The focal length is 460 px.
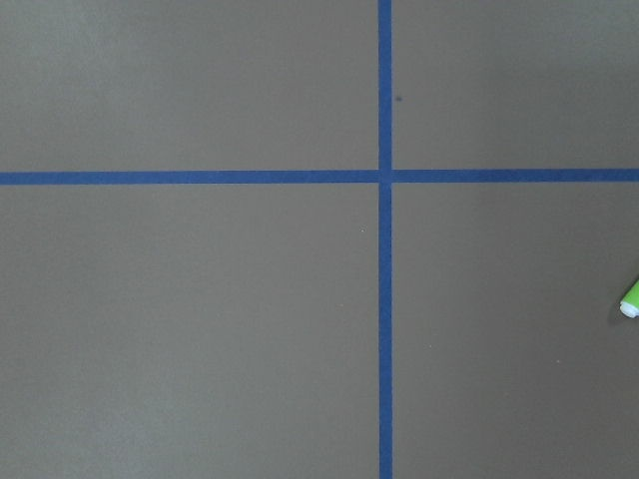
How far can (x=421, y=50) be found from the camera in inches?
14.00

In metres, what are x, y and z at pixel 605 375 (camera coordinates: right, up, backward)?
(0.220, -0.103, -0.355)

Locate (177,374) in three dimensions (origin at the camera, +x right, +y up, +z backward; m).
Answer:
(-0.113, -0.106, -0.369)

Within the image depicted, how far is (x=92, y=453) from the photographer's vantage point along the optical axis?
1.225ft

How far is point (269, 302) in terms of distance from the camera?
365 millimetres

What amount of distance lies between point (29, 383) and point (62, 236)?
12.4 cm

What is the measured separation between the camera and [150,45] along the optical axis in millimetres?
365

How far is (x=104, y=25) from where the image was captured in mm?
366

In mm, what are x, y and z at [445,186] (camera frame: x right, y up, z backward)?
(97, 43, -357)

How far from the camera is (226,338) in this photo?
1.203 feet

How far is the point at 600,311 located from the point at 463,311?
4.08 inches

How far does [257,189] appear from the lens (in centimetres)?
36.3

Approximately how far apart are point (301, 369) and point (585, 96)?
0.30 m

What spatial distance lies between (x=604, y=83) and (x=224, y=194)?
0.994 ft

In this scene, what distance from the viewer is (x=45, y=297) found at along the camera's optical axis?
372 mm

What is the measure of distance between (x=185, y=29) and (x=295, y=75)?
94 mm

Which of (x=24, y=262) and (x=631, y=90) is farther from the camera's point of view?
(x=24, y=262)

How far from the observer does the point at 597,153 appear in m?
0.35

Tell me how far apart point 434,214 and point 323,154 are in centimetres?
9.7
